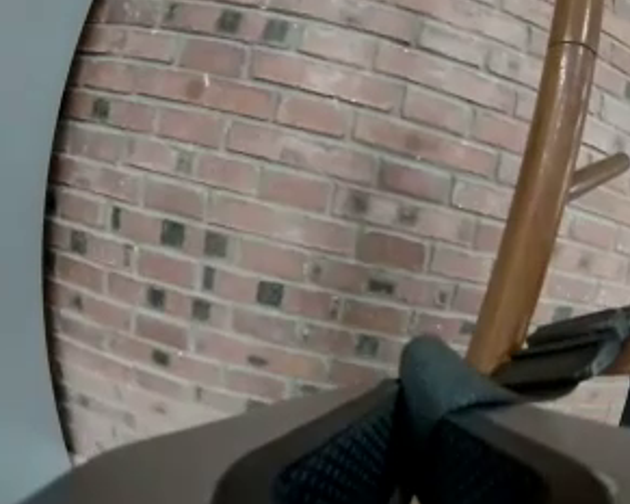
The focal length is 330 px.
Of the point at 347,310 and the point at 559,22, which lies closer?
the point at 559,22

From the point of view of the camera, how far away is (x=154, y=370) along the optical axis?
60.9 cm

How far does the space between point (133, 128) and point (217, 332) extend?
36.6cm

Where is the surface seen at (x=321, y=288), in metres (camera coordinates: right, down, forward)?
(0.010, 0.060, 0.536)

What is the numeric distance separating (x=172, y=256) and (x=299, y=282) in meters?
0.219

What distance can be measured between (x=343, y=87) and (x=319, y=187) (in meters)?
0.158

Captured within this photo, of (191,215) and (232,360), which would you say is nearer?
(191,215)

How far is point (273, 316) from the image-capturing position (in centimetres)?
55.6

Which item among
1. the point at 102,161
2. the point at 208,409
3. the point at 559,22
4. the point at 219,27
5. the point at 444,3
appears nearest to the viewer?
the point at 559,22

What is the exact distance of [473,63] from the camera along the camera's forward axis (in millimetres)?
423

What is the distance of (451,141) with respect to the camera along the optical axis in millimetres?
457

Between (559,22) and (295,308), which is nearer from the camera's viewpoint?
(559,22)

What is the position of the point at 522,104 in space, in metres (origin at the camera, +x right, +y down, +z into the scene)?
(0.330, -0.244, 0.425)

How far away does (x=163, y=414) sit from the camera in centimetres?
63.3

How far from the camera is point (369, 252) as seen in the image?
1.684ft

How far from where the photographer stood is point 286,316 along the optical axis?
1.817ft

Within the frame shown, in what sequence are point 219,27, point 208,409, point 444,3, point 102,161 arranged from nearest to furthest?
1. point 444,3
2. point 219,27
3. point 102,161
4. point 208,409

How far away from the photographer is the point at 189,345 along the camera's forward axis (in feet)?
1.925

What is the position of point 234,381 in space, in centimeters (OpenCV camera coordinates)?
(-15.1, 23.6, 59.5)

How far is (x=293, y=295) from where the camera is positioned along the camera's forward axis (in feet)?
1.783

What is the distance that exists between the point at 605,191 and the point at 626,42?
31.0cm

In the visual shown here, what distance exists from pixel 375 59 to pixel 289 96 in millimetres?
145

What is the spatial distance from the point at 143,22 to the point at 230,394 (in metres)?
0.666
